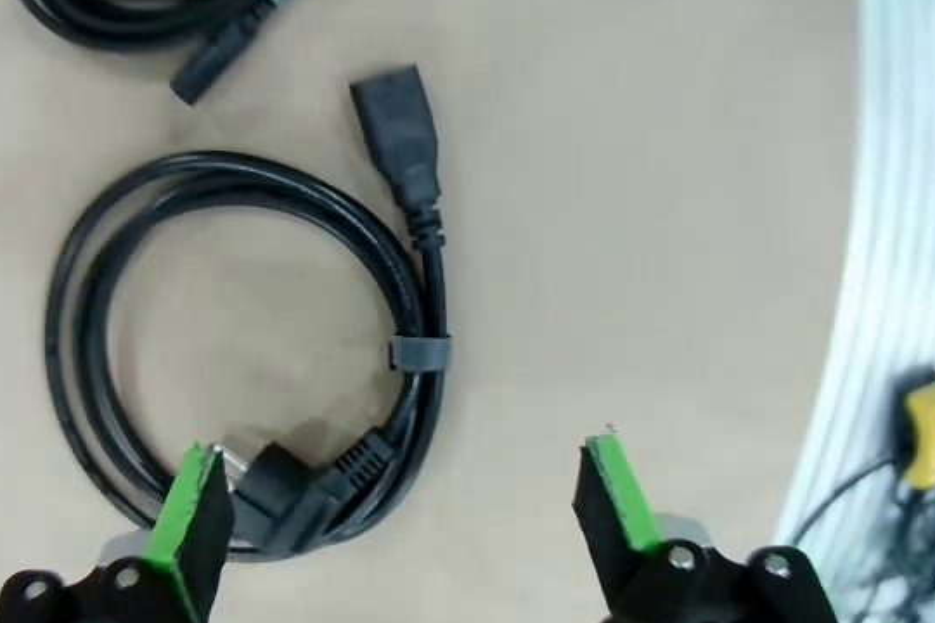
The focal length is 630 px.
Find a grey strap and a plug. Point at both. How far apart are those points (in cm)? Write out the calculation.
Grey strap: pixel (411, 352), depth ≈ 20.8 cm
Plug: pixel (288, 502), depth ≈ 20.5 cm
Offset across the image ≈ 6.7 cm
Depth offset = 20.8 - 20.5 = 0.3 cm
Total distance = √(offset across the image² + depth offset²) = √(6.7² + 0.3²) = 6.7 cm
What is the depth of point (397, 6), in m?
0.200
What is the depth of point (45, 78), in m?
0.197
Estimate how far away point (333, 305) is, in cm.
22.3
